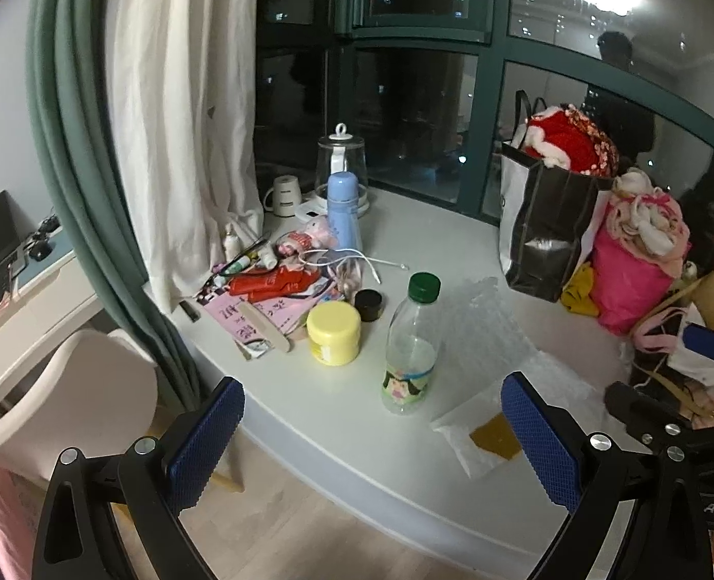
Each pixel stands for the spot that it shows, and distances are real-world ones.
[INFO] the point at 295,384 to the point at 115,251 straight line: 48.7 centimeters
[INFO] farther of the point at 295,384 and the point at 317,42: The point at 317,42
[INFO] camera proximity the point at 161,453 vs the point at 123,399: The point at 161,453
[INFO] the point at 115,251 vs the point at 195,69 farther: The point at 115,251
